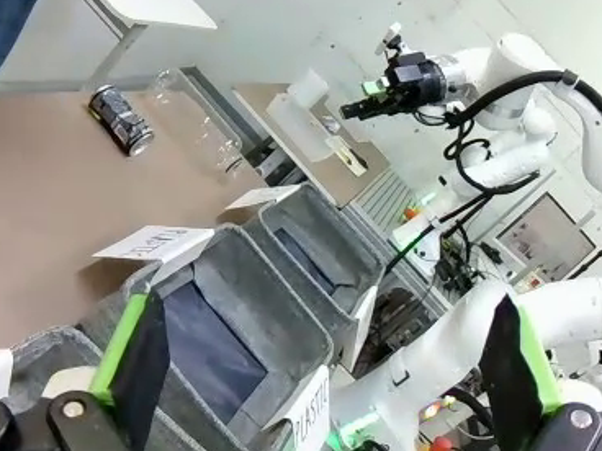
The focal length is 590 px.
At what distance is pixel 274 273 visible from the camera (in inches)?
31.77

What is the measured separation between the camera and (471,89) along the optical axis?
37.78 inches

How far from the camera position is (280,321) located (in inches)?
32.08

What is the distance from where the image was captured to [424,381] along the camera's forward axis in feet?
3.063

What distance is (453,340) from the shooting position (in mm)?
916

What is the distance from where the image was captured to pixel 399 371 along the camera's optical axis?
95.7 cm

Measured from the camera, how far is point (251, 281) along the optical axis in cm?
81.7

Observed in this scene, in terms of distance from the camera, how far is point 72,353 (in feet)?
1.513

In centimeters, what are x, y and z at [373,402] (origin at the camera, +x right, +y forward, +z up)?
(12.3, 96.6, -30.1)

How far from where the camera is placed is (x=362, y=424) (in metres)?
0.949
